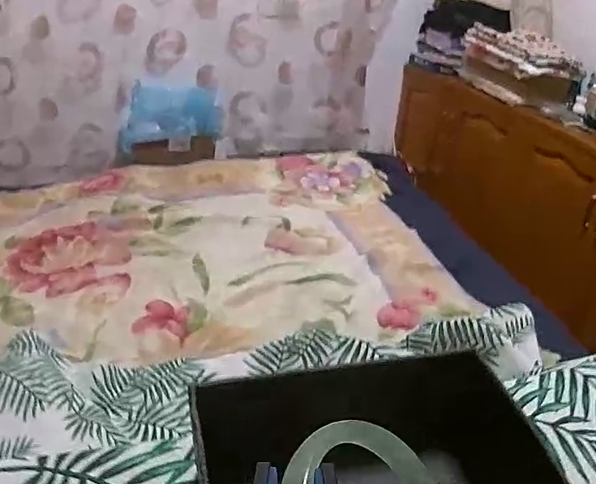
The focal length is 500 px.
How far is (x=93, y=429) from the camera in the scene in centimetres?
46.7

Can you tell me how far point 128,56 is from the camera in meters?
1.738

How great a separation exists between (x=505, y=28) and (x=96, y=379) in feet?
6.446

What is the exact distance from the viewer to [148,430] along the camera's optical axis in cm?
50.0

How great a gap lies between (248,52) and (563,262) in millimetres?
1364

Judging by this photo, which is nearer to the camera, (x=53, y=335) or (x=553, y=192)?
(x=53, y=335)

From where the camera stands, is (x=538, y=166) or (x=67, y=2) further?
(x=67, y=2)

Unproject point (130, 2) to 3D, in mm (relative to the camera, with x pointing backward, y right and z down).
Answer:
(-1643, -601, -927)

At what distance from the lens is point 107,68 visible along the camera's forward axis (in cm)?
172.7

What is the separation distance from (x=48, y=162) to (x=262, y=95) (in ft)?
2.886

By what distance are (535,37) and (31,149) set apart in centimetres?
193.3

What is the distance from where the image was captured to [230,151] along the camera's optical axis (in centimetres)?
201.4

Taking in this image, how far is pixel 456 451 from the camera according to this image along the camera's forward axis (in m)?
0.210

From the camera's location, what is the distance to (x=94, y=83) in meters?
1.729

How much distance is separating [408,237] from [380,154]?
18.96 inches

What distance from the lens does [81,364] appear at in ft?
1.955

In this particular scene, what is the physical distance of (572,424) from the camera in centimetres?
24.9

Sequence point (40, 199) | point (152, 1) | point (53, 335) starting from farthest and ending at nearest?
1. point (152, 1)
2. point (40, 199)
3. point (53, 335)

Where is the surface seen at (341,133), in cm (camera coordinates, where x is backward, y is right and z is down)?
(-211.4, 18.5, -47.2)

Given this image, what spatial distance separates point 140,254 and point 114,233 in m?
0.115

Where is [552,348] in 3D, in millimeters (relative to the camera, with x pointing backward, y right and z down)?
(-737, 422, 158)

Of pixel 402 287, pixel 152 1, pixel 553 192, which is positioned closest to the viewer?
pixel 402 287
